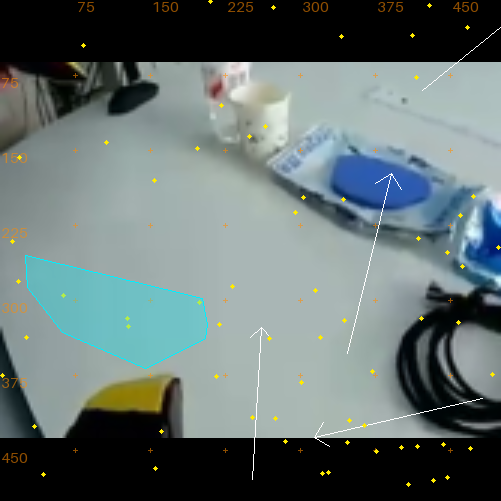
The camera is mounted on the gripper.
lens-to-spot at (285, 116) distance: 0.401 metres
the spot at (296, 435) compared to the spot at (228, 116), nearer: the spot at (296, 435)
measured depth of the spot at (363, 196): 0.359 metres
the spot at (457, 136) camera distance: 0.433 metres
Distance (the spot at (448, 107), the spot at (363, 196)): 0.273 metres
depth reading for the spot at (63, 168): 0.530 metres
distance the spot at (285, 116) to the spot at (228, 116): 0.094 metres
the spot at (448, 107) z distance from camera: 0.491 metres
